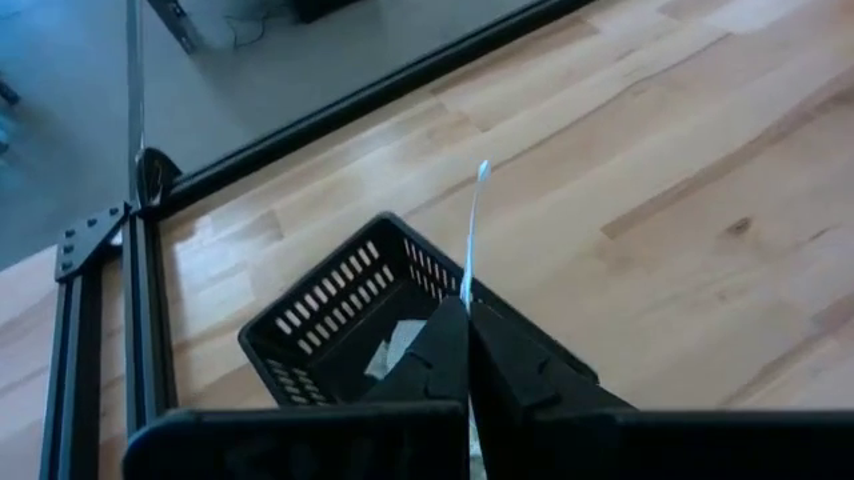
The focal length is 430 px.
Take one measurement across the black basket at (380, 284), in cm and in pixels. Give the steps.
Physical size ≈ 11.2 cm
Edges: (269, 390), (437, 249)
Size in the image = sqrt((437 - 269)^2 + (390 - 249)^2) = 219 px
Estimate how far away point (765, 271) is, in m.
0.247
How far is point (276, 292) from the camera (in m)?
0.318
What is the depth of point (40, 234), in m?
1.903
